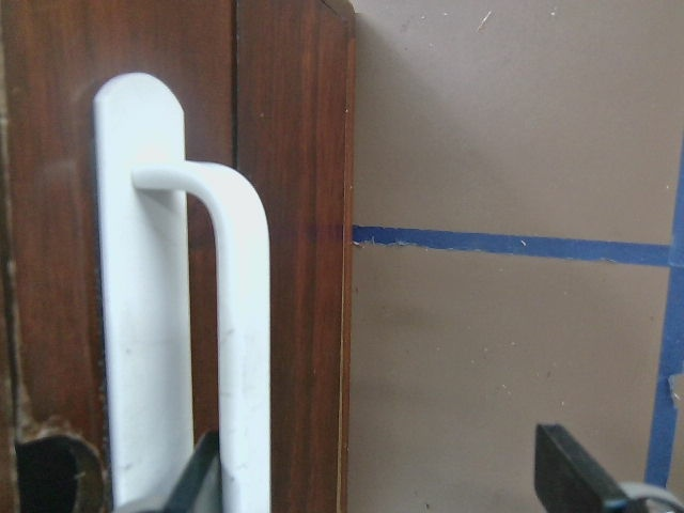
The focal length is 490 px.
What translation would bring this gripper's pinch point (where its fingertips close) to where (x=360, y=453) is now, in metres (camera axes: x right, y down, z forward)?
(-0.004, 0.058, 0.132)

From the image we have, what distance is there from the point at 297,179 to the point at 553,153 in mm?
124

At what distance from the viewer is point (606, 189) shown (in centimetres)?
23.0

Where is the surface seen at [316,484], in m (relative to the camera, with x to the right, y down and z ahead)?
(-0.016, 0.120, 0.256)

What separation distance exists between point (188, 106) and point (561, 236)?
0.594 feet

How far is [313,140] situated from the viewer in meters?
0.225

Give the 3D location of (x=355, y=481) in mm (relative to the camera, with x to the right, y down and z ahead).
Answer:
(4, 136, 295)

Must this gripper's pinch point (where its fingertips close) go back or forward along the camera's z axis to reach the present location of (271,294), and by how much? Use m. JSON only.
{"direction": "forward", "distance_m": 0.041}

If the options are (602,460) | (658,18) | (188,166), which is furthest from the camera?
(602,460)

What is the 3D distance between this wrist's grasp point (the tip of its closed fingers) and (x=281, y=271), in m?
0.080

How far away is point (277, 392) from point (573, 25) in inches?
8.44

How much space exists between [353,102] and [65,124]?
18.0 centimetres

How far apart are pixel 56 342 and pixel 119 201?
0.115 ft

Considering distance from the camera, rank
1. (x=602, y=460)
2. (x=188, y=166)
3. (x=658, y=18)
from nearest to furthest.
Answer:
(x=188, y=166)
(x=658, y=18)
(x=602, y=460)

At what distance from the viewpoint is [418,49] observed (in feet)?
0.839

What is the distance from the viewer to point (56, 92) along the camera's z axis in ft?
0.346

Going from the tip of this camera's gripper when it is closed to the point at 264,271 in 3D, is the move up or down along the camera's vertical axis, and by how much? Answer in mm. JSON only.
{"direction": "up", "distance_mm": 55}

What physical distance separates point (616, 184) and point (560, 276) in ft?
0.162

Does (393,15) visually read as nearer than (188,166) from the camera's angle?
No

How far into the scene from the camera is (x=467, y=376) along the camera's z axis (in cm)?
26.3

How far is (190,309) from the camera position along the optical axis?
0.149 m

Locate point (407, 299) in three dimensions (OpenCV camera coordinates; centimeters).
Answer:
(3.3, 2.6, 27.2)

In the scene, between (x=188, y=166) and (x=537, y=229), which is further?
(x=537, y=229)

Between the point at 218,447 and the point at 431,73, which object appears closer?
the point at 218,447

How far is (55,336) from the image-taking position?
0.109 m

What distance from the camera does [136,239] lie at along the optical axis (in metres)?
0.123

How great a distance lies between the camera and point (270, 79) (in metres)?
0.186
